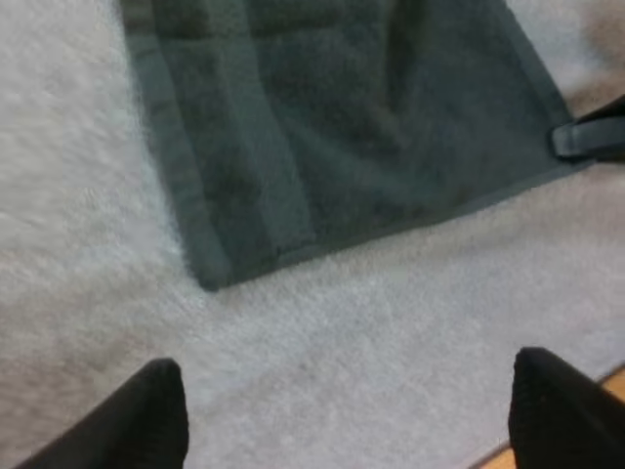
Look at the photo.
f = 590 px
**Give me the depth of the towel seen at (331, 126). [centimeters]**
Approximately 35.5 cm.

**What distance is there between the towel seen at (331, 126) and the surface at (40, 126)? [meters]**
0.156 m

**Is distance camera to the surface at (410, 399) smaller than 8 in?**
nope

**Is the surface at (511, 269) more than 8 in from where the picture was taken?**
yep

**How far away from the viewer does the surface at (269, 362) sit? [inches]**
Approximately 12.4 in.

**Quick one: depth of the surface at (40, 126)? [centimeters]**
It's roughly 28.8 cm from the lens.

